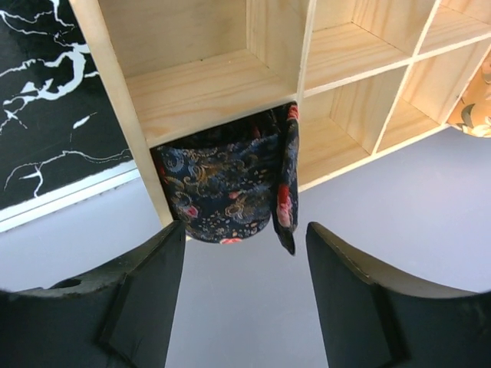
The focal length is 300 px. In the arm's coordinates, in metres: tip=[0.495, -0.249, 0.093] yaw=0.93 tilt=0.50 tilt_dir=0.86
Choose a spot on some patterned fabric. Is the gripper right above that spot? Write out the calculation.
Patterned fabric: pixel (227, 175)
Where the gripper would land: (238, 216)
Offset right in the picture ≈ -0.002 m
Offset up in the picture ≈ 0.026 m
Picture right, in the arm's axes = (cos(yaw), sin(yaw)) = (cos(0.93), sin(0.93)) = (0.598, 0.802)
Picture up, in the arm's axes = (-sin(yaw), cos(yaw)) = (-0.802, 0.598)
Move = offset right * picture right + offset up * picture up = -0.002 * (0.598, 0.802) + 0.026 * (-0.802, 0.598) = (-0.022, 0.014) m
Goal = tip + move = (0.495, -0.249) + (-0.022, 0.014) = (0.473, -0.235) m
Distance to move = sqrt((-0.022)^2 + 0.014^2) = 0.026 m
Lined up (within 0.02 m)? 0.026 >= 0.02, so no
